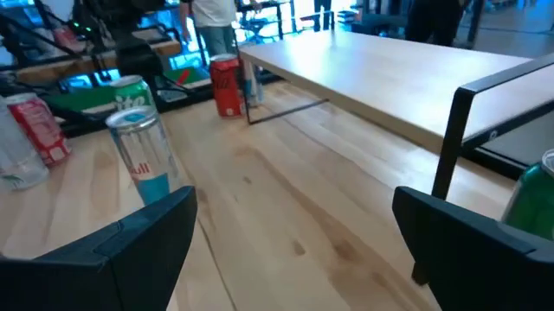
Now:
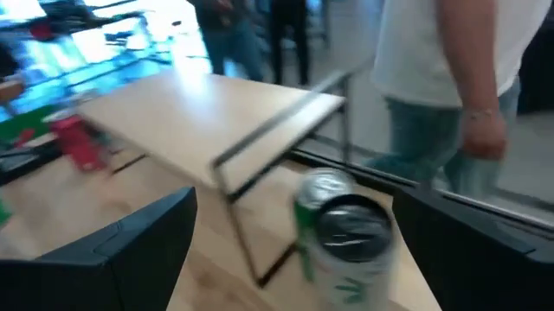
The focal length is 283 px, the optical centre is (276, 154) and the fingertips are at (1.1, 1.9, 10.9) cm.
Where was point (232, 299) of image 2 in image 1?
[379, 281]
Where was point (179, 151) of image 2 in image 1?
[366, 93]
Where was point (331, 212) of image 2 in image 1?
out of view
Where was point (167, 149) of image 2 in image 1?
[351, 91]
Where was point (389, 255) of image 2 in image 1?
out of view
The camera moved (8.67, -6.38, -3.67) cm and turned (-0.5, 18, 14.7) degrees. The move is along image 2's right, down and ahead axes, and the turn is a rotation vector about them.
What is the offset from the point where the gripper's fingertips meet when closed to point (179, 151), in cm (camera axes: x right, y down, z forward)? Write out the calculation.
Match in image 1: (366, 93)
Lens distortion: small
Without the rotation = (366, 93) rotated by (0.5, -18, -14.7) degrees = (257, 84)
Parallax in x = 257 − 179 = 78 px
Pixels from centre = 257 − 276 = -19 px
Depth = (focal length × move right − pixels from centre × move ahead) ÷ parallax = (283 × 8.67 − (-19) × (-3.67)) ÷ 78 = (2453.61 − 69.73) ÷ 78 = 2383.88 ÷ 78 = 30.6 cm
Right of the camera = (x − centre x) × depth ÷ focal length = (179 − 276) × 30.6 ÷ 283 = -10.5 cm
Down from the camera = (y − centre y) × depth ÷ focal length = (151 − 154) × 30.6 ÷ 283 = -0.3 cm
Offset = (right, down, depth) − fingertips = (-10.5, -0.3, 30.6) − (1.1, 1.9, 10.9) = (-11.6, -2.2, 19.7) cm
Between the fingers? no
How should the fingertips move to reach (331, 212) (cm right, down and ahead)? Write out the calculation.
Match in image 1: out of view, so can't triangulate
Estimated depth ≈ 19.1 cm
Right of the camera = (x − centre x) × depth ÷ focal length = (331 − 276) × 19.1 ÷ 283 = 3.7 cm
Down from the camera = (y − centre y) × depth ÷ focal length = (212 − 154) × 19.1 ÷ 283 = 3.9 cm
Offset = (right, down, depth) − fingertips = (3.7, 3.9, 19.1) − (1.1, 1.9, 10.9) = (2.6, 2.0, 8.2) cm
Between the fingers? no
